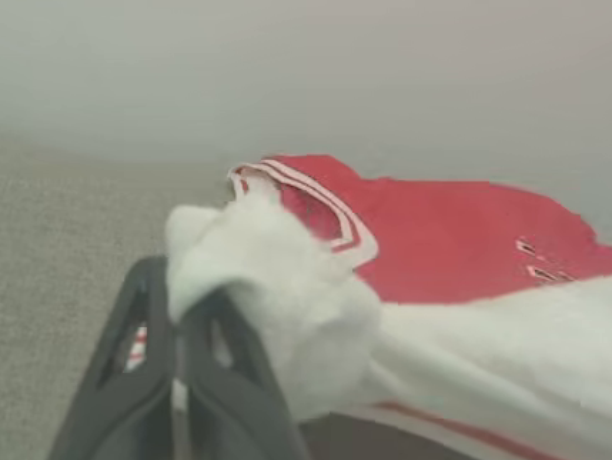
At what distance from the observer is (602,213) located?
58.9 cm

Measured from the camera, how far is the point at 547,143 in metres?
0.550

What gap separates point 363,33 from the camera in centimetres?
49.1

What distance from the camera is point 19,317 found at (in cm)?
24.7

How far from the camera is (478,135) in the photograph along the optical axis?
54.2cm

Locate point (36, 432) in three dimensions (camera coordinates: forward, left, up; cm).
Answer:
(21.1, 8.5, -6.3)

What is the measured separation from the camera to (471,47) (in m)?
0.502

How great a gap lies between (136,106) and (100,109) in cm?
2.8

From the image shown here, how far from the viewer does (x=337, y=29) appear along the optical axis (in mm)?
488

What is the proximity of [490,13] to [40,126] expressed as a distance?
1.100 ft

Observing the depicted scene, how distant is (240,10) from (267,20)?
0.020 metres

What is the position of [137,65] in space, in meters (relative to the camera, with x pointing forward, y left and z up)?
(0.495, 0.122, 0.120)

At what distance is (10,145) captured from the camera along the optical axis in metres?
0.340

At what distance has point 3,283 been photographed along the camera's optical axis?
0.258m

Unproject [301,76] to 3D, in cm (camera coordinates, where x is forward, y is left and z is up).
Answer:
(50.6, 0.4, 11.1)

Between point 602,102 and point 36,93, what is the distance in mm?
415
